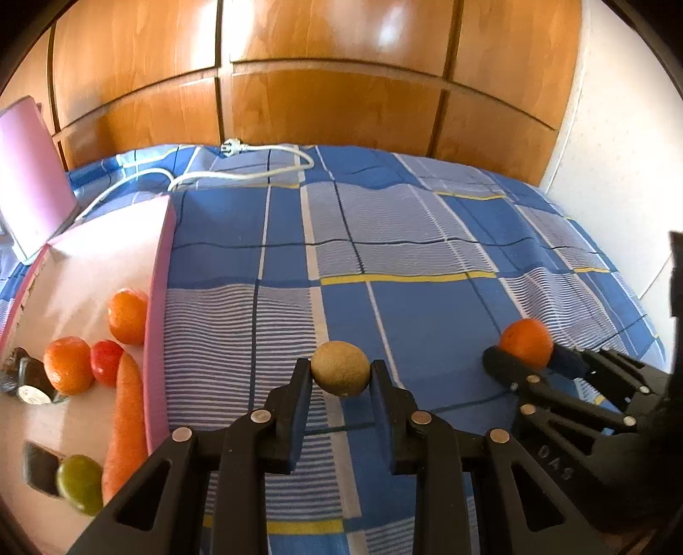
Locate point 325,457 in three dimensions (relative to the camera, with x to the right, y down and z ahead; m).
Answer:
(-0.007, 0.075, 0.108)

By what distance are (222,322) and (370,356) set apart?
9.6 cm

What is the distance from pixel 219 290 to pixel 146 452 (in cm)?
12.1

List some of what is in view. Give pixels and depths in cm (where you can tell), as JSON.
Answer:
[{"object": "green fruit", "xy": [80, 483]}, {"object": "blue plaid bedspread", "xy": [406, 256], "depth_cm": 21.8}, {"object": "red tomato", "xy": [107, 362]}, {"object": "carrot", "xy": [128, 423]}, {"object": "brown kiwi", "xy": [340, 368], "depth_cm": 10.9}, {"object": "pale wall", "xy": [619, 128]}]

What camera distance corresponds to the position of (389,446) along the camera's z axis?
70 millimetres

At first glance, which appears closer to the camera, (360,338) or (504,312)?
(360,338)

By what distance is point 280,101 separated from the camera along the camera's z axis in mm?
330

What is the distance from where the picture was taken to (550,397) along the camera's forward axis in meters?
0.09

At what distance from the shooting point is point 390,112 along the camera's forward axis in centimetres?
37.1

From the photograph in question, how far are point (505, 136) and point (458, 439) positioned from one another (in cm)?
62.2

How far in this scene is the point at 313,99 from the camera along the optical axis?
338mm

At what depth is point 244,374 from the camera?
135 mm

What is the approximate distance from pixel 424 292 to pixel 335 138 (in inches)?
13.75

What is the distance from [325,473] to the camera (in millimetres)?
102

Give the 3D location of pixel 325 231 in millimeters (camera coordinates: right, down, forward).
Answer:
(-13, -60, 233)

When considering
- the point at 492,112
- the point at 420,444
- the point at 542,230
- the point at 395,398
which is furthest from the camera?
the point at 492,112

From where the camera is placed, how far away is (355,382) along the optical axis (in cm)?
10.9

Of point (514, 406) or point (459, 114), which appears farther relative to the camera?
point (459, 114)
